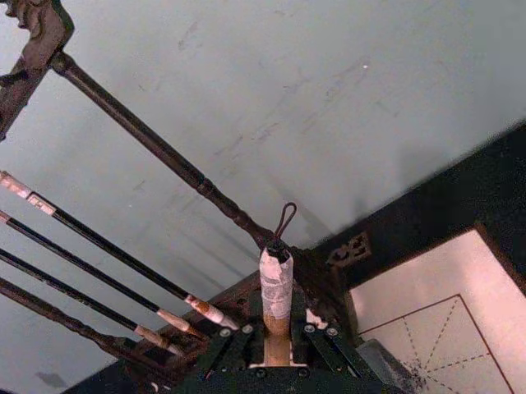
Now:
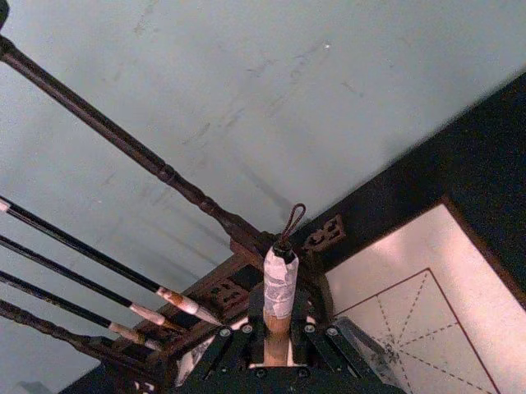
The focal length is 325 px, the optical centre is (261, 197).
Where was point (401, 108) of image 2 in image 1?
[434, 130]
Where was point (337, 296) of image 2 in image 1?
[362, 315]
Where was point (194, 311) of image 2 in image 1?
[219, 320]
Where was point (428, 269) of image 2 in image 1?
[459, 295]
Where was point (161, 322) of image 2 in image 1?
[185, 328]
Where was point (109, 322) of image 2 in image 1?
[135, 324]
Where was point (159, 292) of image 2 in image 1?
[187, 300]
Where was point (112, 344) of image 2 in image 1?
[135, 345]
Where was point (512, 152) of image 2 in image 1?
out of view
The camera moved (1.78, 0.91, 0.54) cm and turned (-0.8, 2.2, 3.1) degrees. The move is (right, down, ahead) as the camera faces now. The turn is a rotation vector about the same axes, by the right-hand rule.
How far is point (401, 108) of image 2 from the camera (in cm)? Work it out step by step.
Match in image 1: (434, 130)
Lens distortion: small
With the camera's turn undone = (434, 130) rotated by (0.8, -2.2, -3.1) degrees = (415, 118)
Parallax in x = 415 - 401 = 14 px
Pixels from centre = 415 - 261 = 154 px
Depth = (focal length · move right - pixels from centre · move ahead) / parallax = (325 · 1.78 - 154 · 0.54) / 14 = (578.5 - 83.16) / 14 = 495.34 / 14 = 35.4 cm
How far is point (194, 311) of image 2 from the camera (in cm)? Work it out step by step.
Match in image 1: (219, 320)
Lens distortion: small
With the camera's turn undone = (219, 320) rotated by (0.8, -2.2, -3.1) degrees = (213, 318)
Parallax in x = 213 - 194 = 19 px
Pixels from centre = 213 - 261 = -48 px
Depth = (focal length · move right - pixels from centre · move ahead) / parallax = (325 · 1.78 - (-48) · 0.54) / 19 = (578.5 - (-25.92)) / 19 = 604.42 / 19 = 31.8 cm
